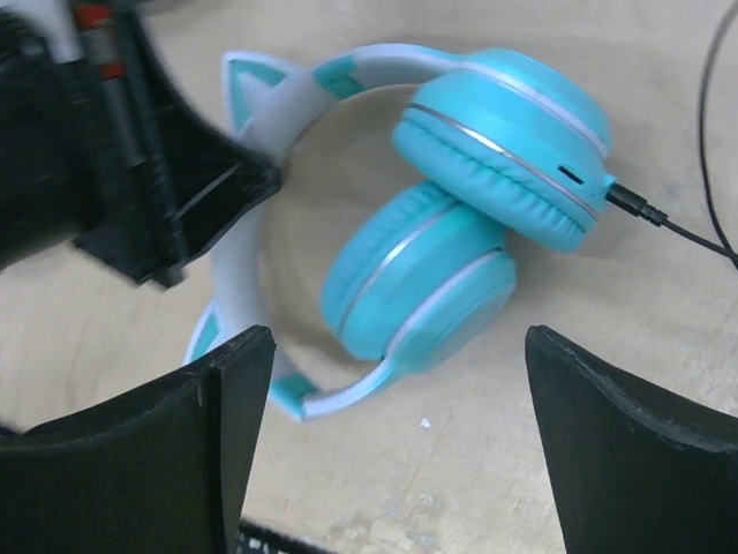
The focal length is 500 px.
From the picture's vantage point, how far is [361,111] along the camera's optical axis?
0.862ft

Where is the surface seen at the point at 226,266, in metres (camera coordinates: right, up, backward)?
(-0.074, 0.006, -0.268)

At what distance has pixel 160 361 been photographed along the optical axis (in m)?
0.330

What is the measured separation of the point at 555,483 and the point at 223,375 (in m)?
0.084

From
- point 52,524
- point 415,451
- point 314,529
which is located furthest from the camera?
point 314,529

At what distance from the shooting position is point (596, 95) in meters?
0.220

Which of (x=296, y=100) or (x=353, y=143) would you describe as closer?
(x=296, y=100)

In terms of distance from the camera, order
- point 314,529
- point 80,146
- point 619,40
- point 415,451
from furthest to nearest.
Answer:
point 314,529, point 415,451, point 619,40, point 80,146

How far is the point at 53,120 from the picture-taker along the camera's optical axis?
0.520 feet

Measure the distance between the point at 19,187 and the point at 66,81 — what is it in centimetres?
3.5

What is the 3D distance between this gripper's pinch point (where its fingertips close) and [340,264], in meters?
0.055

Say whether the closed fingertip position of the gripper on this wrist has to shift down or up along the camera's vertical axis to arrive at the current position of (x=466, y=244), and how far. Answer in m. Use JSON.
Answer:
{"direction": "up", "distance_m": 0.030}

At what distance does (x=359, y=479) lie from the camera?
0.286 meters

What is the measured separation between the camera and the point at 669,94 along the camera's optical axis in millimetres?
209

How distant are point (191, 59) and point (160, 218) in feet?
0.492

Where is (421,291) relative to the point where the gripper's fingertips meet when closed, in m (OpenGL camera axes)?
(0.010, 0.012, -0.032)

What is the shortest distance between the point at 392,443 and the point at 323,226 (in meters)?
0.126

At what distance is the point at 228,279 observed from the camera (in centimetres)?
26.8

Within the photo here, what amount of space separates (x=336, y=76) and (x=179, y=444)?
0.618 feet

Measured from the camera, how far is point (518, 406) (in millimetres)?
248

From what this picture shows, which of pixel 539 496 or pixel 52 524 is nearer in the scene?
pixel 52 524

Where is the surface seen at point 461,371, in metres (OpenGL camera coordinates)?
(0.048, -0.049, -0.257)

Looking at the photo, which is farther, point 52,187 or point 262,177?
point 262,177

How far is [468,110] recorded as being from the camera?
0.170 m

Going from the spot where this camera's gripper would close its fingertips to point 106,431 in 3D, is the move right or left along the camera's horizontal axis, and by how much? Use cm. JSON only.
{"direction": "left", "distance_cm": 4.7}

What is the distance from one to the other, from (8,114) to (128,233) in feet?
0.156

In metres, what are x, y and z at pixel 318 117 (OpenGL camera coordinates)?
(-0.026, 0.083, -0.265)
